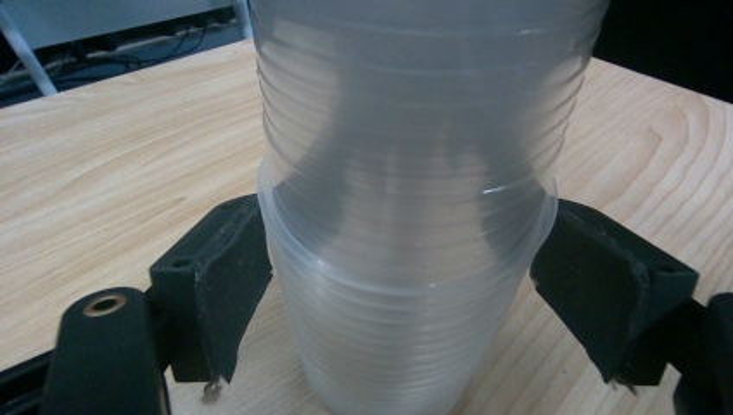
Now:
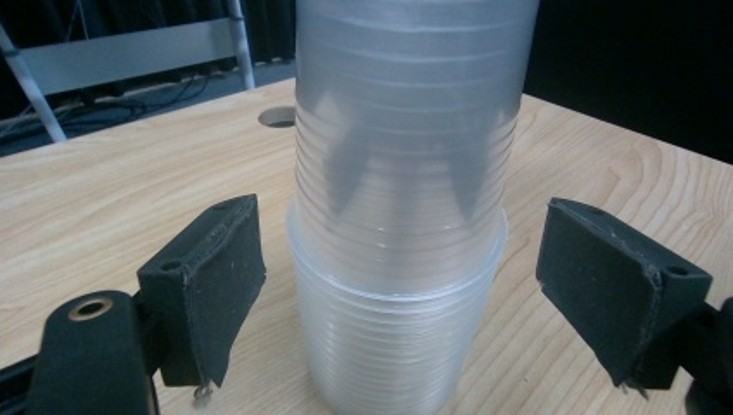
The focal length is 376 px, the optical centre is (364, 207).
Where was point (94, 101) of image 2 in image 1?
[86, 56]
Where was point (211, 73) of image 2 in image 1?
[208, 25]
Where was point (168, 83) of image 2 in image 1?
[163, 37]
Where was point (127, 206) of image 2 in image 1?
[113, 171]
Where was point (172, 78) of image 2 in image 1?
[166, 32]
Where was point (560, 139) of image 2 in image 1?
[594, 94]
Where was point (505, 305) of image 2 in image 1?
hidden
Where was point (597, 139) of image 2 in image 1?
[635, 94]
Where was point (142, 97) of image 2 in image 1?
[136, 52]
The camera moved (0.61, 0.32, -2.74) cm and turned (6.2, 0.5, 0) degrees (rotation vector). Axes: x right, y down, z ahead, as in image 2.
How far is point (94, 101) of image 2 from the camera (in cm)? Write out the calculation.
Match in image 1: (86, 56)
Lens distortion: small
With the camera's turn undone = (86, 56) rotated by (-6.2, -0.5, 0) degrees = (91, 101)
Disparity in x = 91 − 94 = -3 px, too small to triangulate
Depth ≈ 174.6 cm
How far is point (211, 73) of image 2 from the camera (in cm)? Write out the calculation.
Match in image 1: (208, 25)
Lens distortion: small
With the camera's turn undone = (208, 25) rotated by (-6.2, -0.5, 0) degrees = (211, 72)
Disparity in y = 72 − 73 = -1 px, too small to triangulate
Depth ≈ 198.0 cm
